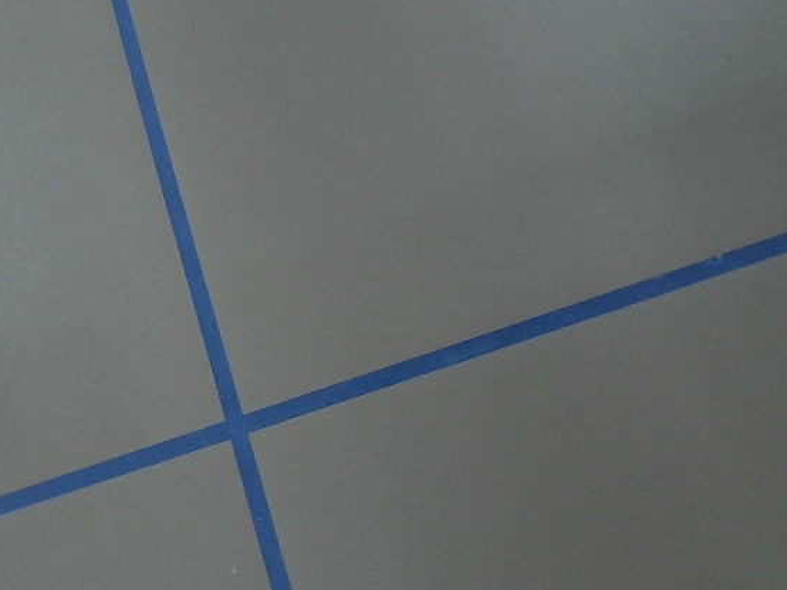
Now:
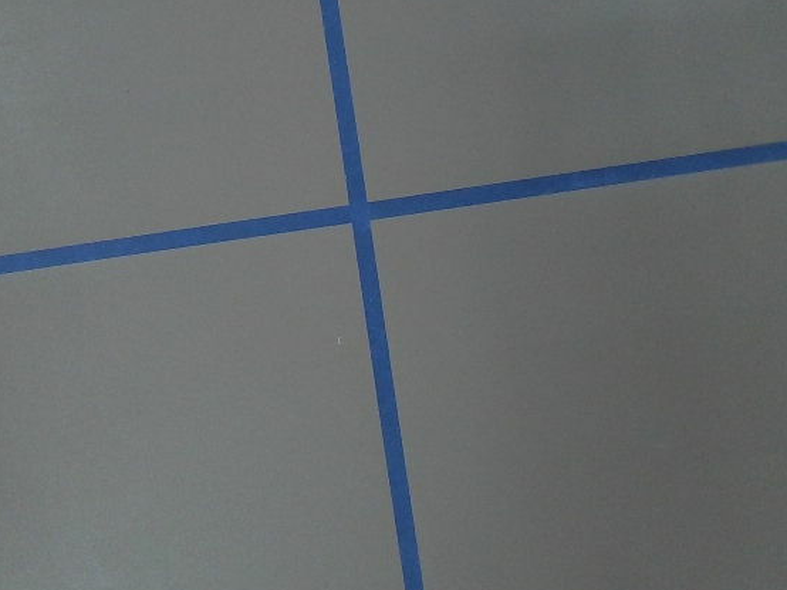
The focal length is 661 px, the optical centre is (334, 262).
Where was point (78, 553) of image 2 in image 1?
out of view
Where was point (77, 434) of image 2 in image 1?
out of view
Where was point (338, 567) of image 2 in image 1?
out of view
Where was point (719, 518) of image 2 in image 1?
out of view
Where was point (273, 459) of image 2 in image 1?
out of view
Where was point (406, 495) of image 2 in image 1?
out of view
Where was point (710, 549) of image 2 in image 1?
out of view
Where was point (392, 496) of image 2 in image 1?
out of view
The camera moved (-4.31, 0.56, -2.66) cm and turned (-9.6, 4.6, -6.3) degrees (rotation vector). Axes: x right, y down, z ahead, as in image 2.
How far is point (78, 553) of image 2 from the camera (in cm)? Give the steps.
Match in image 1: out of view, so can't triangulate
Estimated depth ≈ 35.8 cm
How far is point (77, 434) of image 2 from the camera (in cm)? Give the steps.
Match in image 1: out of view, so can't triangulate
Estimated depth ≈ 36.0 cm
